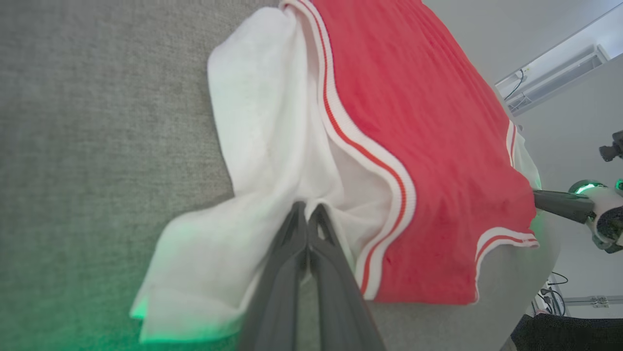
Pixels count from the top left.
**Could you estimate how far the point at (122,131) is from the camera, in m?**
0.075 meters.

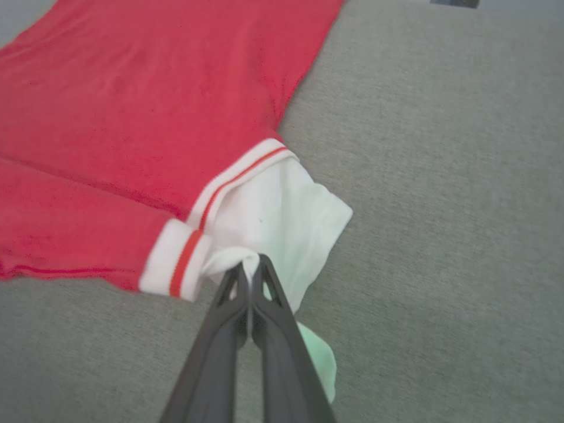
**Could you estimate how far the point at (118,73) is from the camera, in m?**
0.234 meters.

